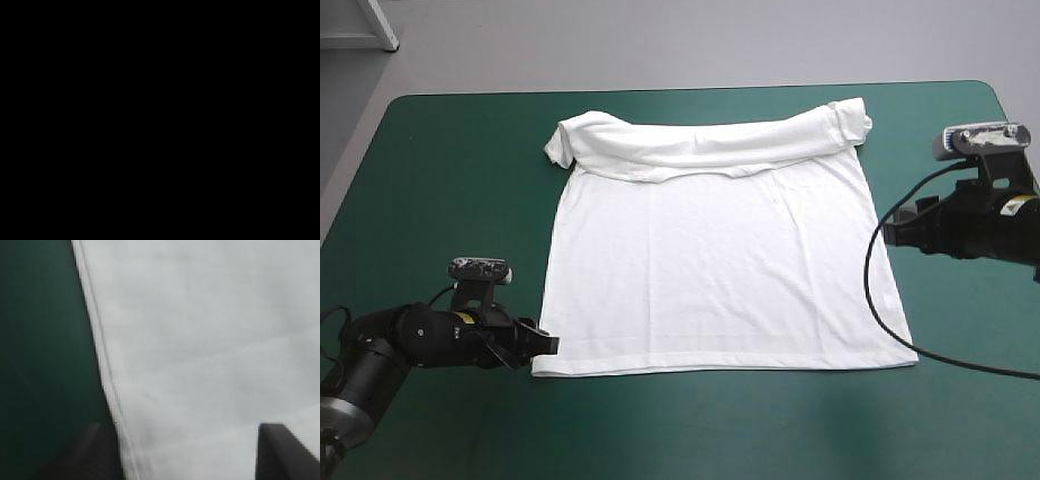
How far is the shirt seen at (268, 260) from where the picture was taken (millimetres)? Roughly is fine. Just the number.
196
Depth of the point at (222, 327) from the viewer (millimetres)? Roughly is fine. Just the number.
192
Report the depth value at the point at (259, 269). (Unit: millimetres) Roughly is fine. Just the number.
195
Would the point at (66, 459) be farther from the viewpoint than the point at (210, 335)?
No
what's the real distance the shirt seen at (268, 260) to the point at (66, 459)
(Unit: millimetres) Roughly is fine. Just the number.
129
